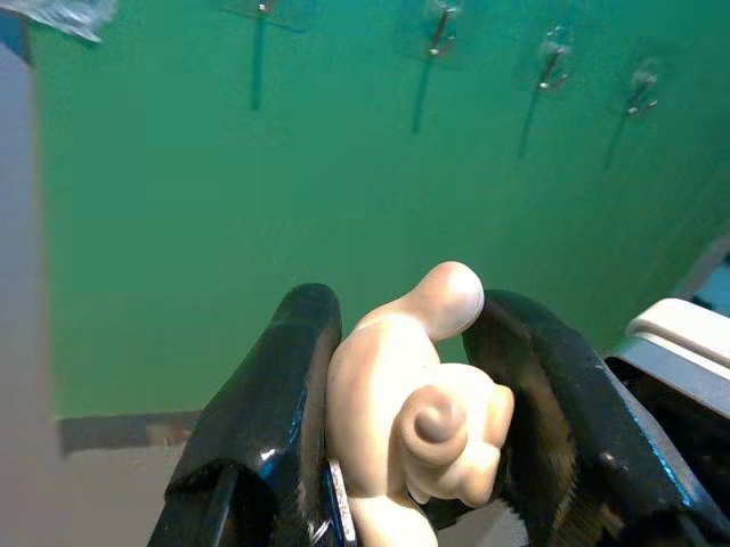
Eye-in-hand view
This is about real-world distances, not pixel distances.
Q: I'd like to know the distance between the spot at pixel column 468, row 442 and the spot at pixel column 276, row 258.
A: 26.7 centimeters
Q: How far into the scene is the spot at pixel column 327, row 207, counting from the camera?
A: 31.8 centimeters
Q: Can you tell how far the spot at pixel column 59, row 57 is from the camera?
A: 21.8 centimeters
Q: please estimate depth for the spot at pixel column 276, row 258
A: 32.3 centimeters
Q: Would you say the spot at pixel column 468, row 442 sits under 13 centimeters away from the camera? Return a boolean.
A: true
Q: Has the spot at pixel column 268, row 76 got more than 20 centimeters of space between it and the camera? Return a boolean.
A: true
